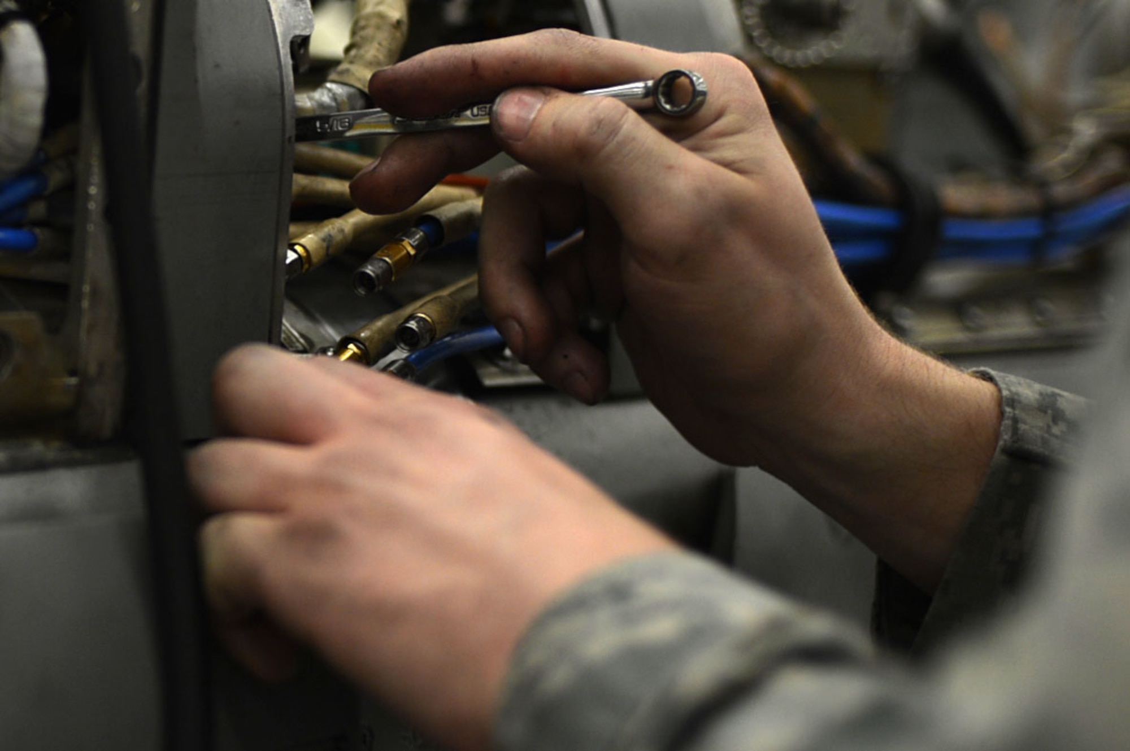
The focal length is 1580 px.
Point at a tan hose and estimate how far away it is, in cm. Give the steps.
Pixel: (367, 225)
Endpoints: (297, 252), (473, 188)
Size in pixels = sqrt((473 - 297)^2 + (252 - 188)^2) = 187 px
Real size: about 6.2 cm
Distance from the camera = focal length * real size / size in pixels = 1580 * 6.2 / 187 = 52.4 cm
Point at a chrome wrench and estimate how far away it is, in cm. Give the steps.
Pixel: (386, 123)
Endpoints: (295, 133), (705, 89)
Size in pixels = sqrt((705 - 295)^2 + (133 - 89)^2) = 412 px
Real size: about 12.8 cm
Distance from the camera = focal length * real size / size in pixels = 1580 * 12.8 / 412 = 49.1 cm
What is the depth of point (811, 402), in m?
0.52
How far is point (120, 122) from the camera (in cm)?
38.6
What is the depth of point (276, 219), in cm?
47.2
